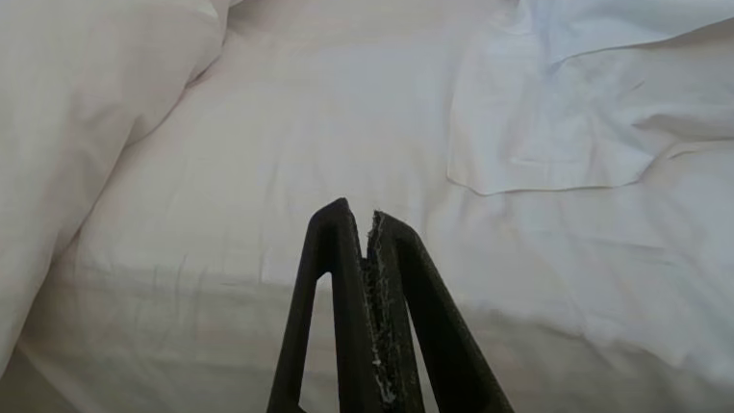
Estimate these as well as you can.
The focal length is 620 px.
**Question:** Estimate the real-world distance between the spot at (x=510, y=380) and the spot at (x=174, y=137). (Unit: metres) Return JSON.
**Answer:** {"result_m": 0.258}

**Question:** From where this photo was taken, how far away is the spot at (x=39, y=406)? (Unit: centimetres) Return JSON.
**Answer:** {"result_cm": 38.6}

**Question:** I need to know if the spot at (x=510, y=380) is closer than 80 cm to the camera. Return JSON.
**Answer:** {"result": true}

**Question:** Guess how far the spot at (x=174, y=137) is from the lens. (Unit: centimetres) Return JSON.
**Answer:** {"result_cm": 39.8}

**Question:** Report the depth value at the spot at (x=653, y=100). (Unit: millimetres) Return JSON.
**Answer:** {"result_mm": 395}

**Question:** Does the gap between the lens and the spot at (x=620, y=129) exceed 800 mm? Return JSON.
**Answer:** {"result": false}

